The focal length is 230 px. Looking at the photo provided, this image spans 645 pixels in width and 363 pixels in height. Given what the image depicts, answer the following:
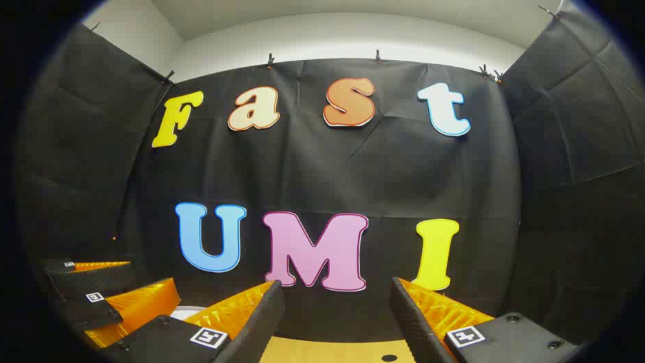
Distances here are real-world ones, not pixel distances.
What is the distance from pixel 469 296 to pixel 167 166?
5.308 ft

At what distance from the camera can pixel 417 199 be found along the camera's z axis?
2.693 feet

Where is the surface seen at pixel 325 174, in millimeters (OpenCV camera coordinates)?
(11, -31, 870)

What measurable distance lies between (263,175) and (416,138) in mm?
660

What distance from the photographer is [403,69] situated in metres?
0.960

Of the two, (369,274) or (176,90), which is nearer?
(369,274)

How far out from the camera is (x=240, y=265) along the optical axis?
2.662 ft

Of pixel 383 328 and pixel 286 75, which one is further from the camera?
pixel 286 75

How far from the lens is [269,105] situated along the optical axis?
951 mm

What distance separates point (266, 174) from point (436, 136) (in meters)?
0.749

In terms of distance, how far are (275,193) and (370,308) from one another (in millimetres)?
659

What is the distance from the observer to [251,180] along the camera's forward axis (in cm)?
88.4

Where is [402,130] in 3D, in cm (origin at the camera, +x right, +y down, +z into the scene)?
(33.9, -25.0, 88.1)

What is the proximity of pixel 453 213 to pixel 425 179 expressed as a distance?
0.660ft

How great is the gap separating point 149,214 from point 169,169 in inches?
11.70

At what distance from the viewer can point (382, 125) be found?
0.896 m

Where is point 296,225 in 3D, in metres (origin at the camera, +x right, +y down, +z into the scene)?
(-0.102, 0.191, 0.831)

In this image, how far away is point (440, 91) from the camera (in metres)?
0.909

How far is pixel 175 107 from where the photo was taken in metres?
1.028

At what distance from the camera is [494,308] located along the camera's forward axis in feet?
2.134
